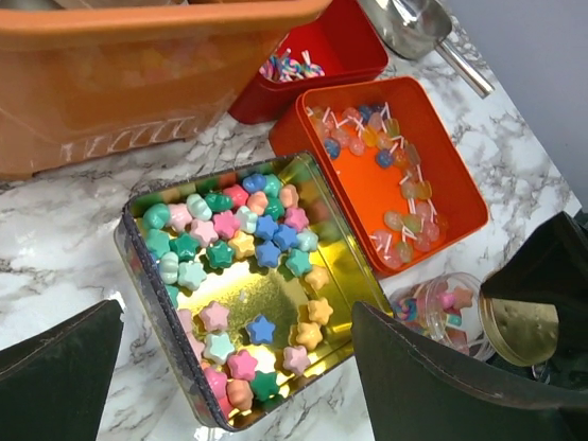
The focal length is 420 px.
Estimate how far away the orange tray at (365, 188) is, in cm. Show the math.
True span ~ 20.8 cm
Opposite edges: (330, 87), (425, 257)
Apparent span = sqrt((425 - 330)**2 + (257 - 87)**2) = 195 px
Distance = focal length * true span / apparent span = 420 * 20.8 / 195 = 44.8 cm
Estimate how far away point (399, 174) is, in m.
0.48
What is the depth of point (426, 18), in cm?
58.3
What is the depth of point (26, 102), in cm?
20.1
